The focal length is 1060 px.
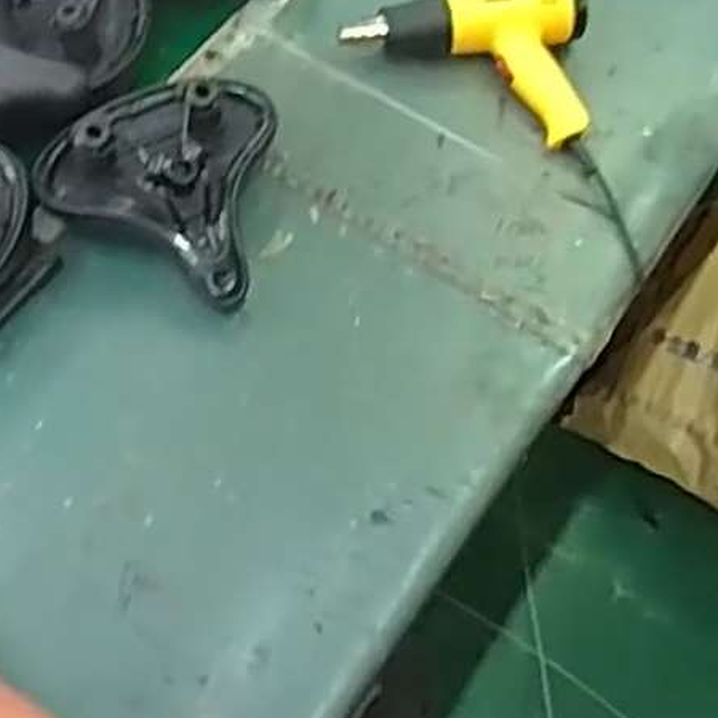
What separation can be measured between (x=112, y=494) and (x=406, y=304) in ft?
1.11

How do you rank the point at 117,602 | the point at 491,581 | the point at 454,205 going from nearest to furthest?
the point at 117,602
the point at 454,205
the point at 491,581

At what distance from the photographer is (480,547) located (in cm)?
175.9

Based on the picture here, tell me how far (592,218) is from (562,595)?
83.6 centimetres

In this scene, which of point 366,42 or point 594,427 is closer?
point 366,42

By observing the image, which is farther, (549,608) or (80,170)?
(549,608)

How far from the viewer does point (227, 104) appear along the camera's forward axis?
107.1 cm

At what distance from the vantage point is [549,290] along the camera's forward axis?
1095mm

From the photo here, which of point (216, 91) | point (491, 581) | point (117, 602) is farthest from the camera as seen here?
point (491, 581)

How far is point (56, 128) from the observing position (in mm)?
1030

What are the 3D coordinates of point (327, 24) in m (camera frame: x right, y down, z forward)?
(-0.036, -0.398, 1.237)

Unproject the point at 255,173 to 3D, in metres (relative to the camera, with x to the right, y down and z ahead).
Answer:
(-0.111, -0.199, 1.125)

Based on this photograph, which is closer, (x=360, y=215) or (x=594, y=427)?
(x=360, y=215)

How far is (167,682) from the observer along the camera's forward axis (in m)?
0.90

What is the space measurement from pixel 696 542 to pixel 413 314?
0.89m

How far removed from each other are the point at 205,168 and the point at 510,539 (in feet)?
3.06

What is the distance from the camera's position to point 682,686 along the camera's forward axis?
1.74m

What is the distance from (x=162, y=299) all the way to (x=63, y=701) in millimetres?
383

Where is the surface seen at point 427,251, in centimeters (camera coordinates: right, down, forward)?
(7.0, -11.1, 110.5)

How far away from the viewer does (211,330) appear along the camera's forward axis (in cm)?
104.9

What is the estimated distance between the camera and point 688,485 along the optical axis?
1.63 metres

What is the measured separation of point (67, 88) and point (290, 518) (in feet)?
1.53

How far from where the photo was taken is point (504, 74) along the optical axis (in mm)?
1180
